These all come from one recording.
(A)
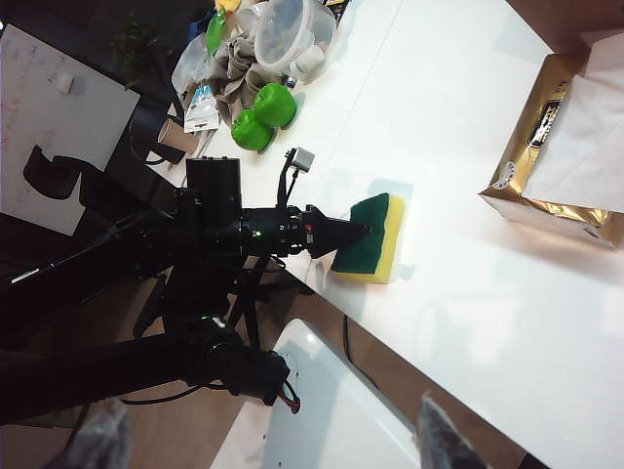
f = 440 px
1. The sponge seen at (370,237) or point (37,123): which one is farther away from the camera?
Point (37,123)
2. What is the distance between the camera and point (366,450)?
17.8in
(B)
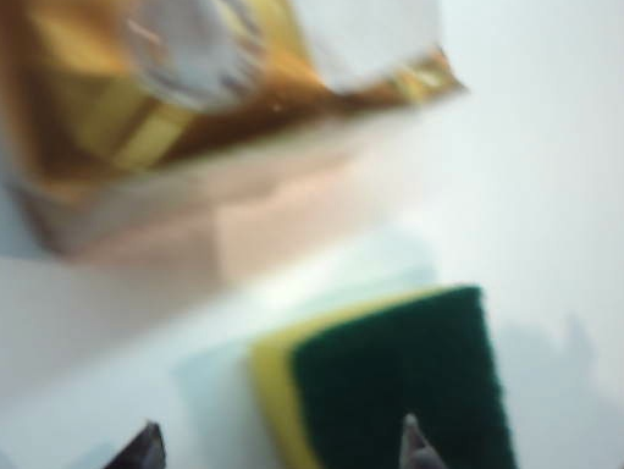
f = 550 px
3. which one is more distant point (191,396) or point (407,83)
Point (191,396)
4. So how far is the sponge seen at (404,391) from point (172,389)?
2.4in
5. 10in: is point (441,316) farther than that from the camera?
No
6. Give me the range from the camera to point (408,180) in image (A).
21.5in
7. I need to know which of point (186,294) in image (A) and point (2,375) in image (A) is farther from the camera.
Point (186,294) in image (A)
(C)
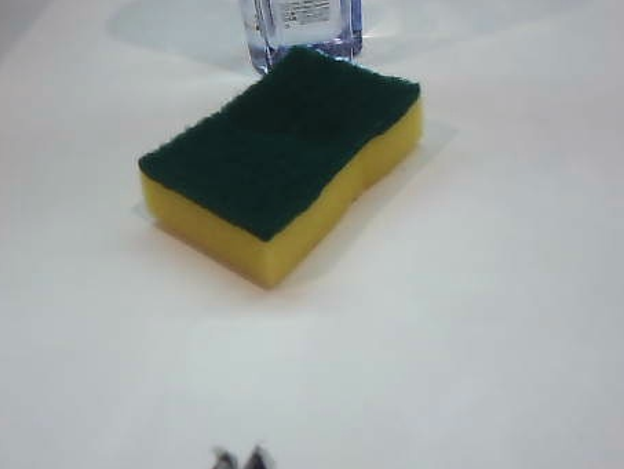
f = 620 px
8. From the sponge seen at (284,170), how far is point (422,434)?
4.2in
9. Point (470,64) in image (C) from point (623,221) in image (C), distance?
4.8in
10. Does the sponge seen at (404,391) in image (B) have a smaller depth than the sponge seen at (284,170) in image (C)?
Yes
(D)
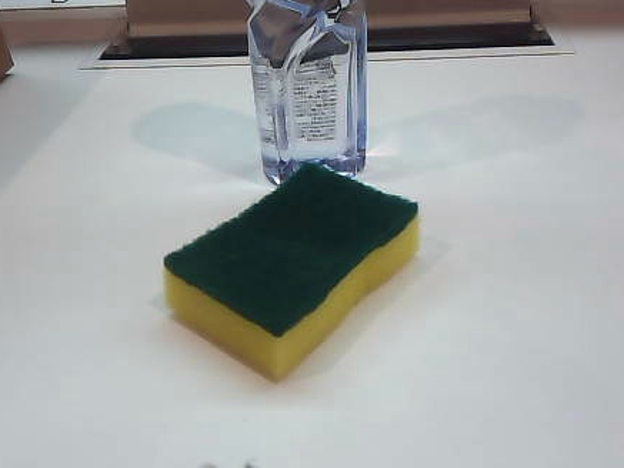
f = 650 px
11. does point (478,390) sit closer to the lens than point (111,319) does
Yes
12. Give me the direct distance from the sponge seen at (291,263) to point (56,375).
4.3in
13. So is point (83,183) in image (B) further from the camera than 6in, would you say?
No
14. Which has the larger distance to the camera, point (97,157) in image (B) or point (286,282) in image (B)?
Point (286,282) in image (B)
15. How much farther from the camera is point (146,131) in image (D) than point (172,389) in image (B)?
11.7in
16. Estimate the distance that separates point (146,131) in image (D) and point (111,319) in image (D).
7.2in
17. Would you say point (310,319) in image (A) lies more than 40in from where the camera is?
Yes
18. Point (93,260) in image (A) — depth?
17.7in
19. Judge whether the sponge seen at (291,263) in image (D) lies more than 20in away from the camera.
No
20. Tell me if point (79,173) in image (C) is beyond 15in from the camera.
No
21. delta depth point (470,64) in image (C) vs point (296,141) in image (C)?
2.8in
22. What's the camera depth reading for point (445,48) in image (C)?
13.2in
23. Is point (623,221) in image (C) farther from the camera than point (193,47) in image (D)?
No
